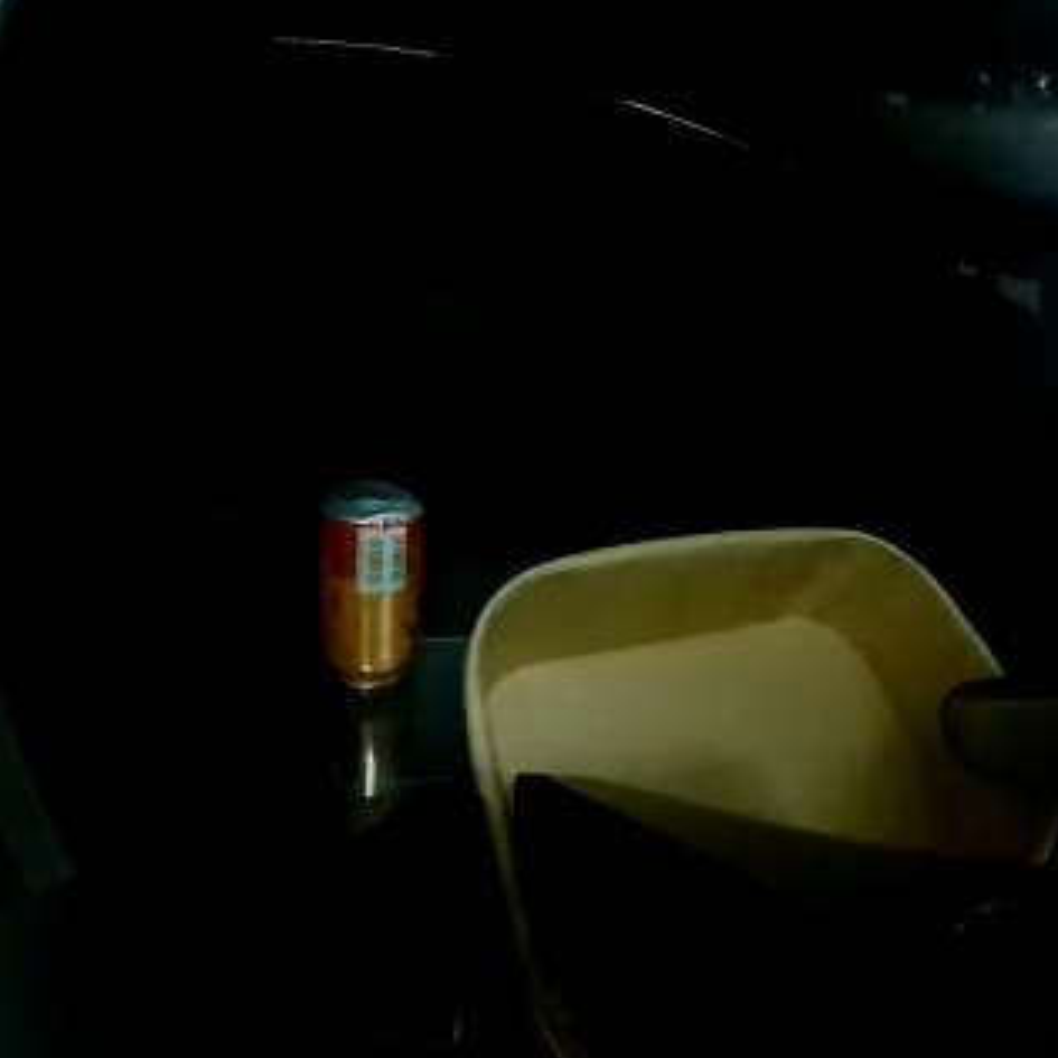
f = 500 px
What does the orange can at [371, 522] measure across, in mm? About 55 mm, judging by the image.
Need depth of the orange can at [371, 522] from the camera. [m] It's about 0.268 m away.
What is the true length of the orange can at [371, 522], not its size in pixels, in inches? About 4.8 in.
